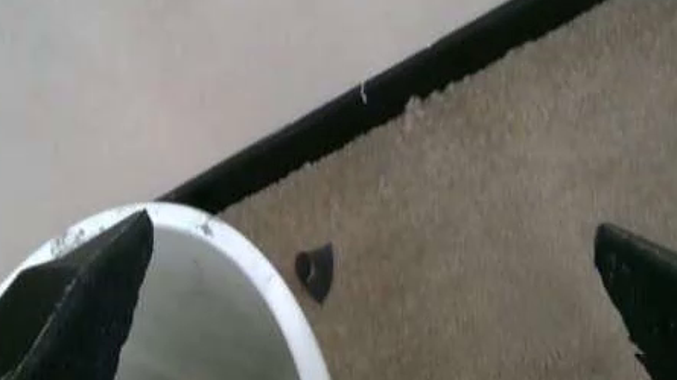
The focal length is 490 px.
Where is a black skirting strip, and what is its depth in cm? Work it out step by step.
Position in the image: (522, 28)
Edge pixels: (479, 18), (501, 56)
Span in pixels = sqrt((501 - 479)^2 + (56 - 18)^2) = 44 px
Actual span ≈ 4.4 cm
Distance = focal length * actual span / span in pixels = 490 * 4.4 / 44 = 49.0 cm
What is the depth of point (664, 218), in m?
0.420
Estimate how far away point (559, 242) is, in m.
0.443
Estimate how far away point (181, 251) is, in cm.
24.7
